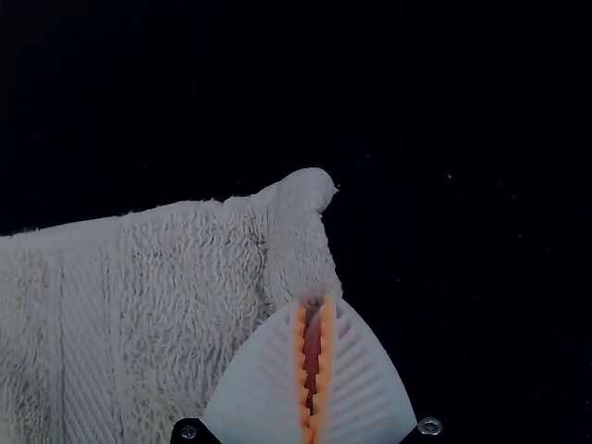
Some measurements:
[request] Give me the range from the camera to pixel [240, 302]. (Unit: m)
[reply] Somewhere near 0.126 meters.
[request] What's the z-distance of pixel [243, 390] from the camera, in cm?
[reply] Roughly 11.1 centimeters.
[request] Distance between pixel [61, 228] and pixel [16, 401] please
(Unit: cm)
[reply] Best guess: 5.5 centimeters.
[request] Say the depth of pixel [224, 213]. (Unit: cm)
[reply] The depth is 13.2 centimeters.
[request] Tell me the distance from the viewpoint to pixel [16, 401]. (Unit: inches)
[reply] That's 4.5 inches.
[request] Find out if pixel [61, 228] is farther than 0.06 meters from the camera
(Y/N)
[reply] Y
